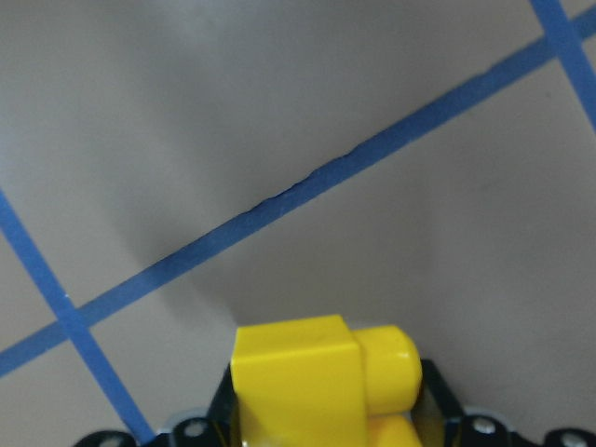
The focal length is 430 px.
1. Pixel column 309, row 244 and pixel column 265, row 369: which one is nearer to the camera? Answer in a sentence.
Pixel column 265, row 369 is closer to the camera.
